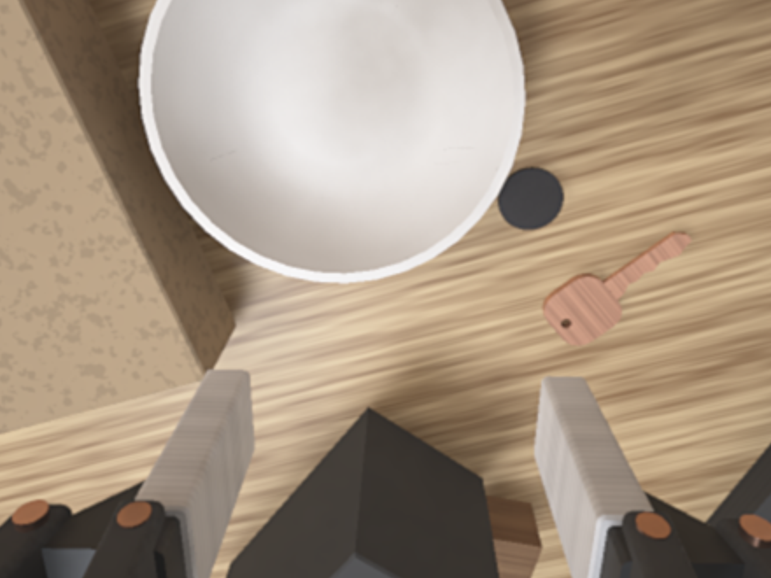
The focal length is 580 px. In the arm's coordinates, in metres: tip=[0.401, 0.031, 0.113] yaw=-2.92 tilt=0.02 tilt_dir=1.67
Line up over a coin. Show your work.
Coin: at (530, 198)
Spot straight below the gripper: (398, 257)
Gap right in the picture ≈ 0.044 m
Gap up in the picture ≈ 0.023 m
Picture right, in the arm's axes = (cos(yaw), sin(yaw)) = (cos(-2.92), sin(-2.92)) = (-0.976, -0.220)
Picture up, in the arm's axes = (-sin(yaw), cos(yaw)) = (0.220, -0.976)
Move = gap right * picture right + gap up * picture up = 0.044 * (-0.976, -0.220) + 0.023 * (0.220, -0.976) = (-0.038, -0.032) m
New position = tip + move = (0.401, 0.031) + (-0.038, -0.032) = (0.363, -0.001) m
Length of the move = sqrt((-0.038)^2 + (-0.032)^2) = 0.050 m
Lined up already (within 0.02 m)? 0.050 >= 0.02, so no
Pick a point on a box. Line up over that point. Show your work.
Box: at (372, 547)
Spot straight below the gripper: (398, 257)
Gap right in the picture ≈ -0.006 m
Gap up in the picture ≈ -0.066 m
Picture right, in the arm's axes = (cos(yaw), sin(yaw)) = (cos(-2.92), sin(-2.92)) = (-0.976, -0.220)
Picture up, in the arm's axes = (-sin(yaw), cos(yaw)) = (0.220, -0.976)
Move = gap right * picture right + gap up * picture up = -0.006 * (-0.976, -0.220) + (-0.066) * (0.220, -0.976) = (-0.009, 0.066) m
New position = tip + move = (0.401, 0.031) + (-0.009, 0.066) = (0.392, 0.097) m
Length of the move = sqrt((-0.009)^2 + 0.066^2) = 0.067 m
Lined up already (within 0.02 m)? 0.067 >= 0.02, so no
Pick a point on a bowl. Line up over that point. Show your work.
Bowl: at (332, 88)
Spot straight below the gripper: (398, 257)
Gap right in the picture ≈ -0.022 m
Gap up in the picture ≈ 0.059 m
Picture right, in the arm's axes = (cos(yaw), sin(yaw)) = (cos(-2.92), sin(-2.92)) = (-0.976, -0.220)
Picture up, in the arm's axes = (-sin(yaw), cos(yaw)) = (0.220, -0.976)
Move = gap right * picture right + gap up * picture up = -0.022 * (-0.976, -0.220) + 0.059 * (0.220, -0.976) = (0.034, -0.053) m
New position = tip + move = (0.401, 0.031) + (0.034, -0.053) = (0.435, -0.022) m
Length of the move = sqrt(0.034^2 + (-0.053)^2) = 0.063 m
Lined up already (within 0.02 m)? 0.063 >= 0.02, so no
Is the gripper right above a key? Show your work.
Key: at (601, 296)
Spot straight below the gripper: (398, 257)
Gap right in the picture ≈ 0.072 m
Gap up in the picture ≈ -0.012 m
Picture right, in the arm's axes = (cos(yaw), sin(yaw)) = (cos(-2.92), sin(-2.92)) = (-0.976, -0.220)
Picture up, in the arm's axes = (-sin(yaw), cos(yaw)) = (0.220, -0.976)
Move = gap right * picture right + gap up * picture up = 0.072 * (-0.976, -0.220) + (-0.012) * (0.220, -0.976) = (-0.073, -0.004) m
New position = tip + move = (0.401, 0.031) + (-0.073, -0.004) = (0.328, 0.027) m
Length of the move = sqrt((-0.073)^2 + (-0.004)^2) = 0.073 m
Lined up (within 0.02 m)? 0.073 >= 0.02, so no
